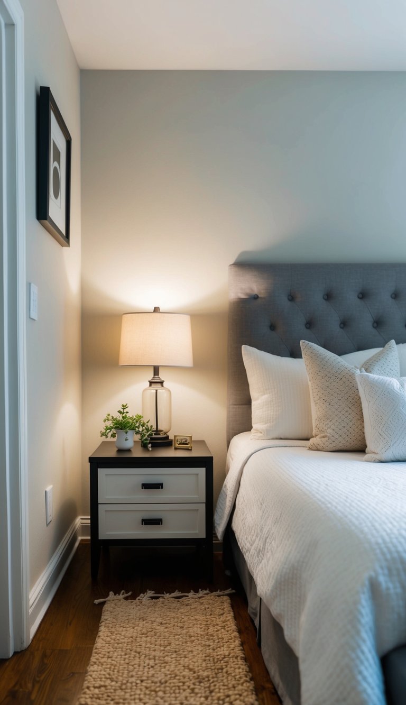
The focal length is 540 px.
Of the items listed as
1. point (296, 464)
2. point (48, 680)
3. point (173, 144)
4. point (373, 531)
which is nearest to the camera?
point (373, 531)

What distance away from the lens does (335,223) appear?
2916 mm

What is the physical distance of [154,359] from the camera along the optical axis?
2.50m

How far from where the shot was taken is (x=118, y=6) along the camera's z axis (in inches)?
92.7

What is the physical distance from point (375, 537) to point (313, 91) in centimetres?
253

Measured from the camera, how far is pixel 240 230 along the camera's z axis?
9.45 ft

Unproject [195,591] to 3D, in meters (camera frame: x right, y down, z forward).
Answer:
(-0.03, 0.99, 2.24)

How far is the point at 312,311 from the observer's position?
276cm

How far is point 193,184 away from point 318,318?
0.97m

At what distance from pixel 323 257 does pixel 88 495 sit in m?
1.78

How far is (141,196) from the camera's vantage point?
9.37 feet

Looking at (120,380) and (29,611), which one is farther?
(120,380)

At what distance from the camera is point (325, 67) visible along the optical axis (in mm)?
2883

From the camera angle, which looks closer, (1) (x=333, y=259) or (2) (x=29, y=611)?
(2) (x=29, y=611)

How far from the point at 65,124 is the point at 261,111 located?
1.07m

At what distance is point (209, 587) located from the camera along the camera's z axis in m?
2.28

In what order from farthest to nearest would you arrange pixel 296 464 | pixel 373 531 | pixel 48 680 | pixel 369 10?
pixel 369 10 → pixel 296 464 → pixel 48 680 → pixel 373 531

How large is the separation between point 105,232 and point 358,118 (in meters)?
1.50

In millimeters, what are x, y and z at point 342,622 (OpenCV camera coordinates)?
(268, 521, 1043)

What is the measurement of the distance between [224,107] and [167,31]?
0.49m

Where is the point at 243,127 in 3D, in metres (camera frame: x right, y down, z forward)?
(0.22, -1.20, 2.88)

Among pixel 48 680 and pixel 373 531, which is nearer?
pixel 373 531

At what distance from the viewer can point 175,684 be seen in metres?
1.57
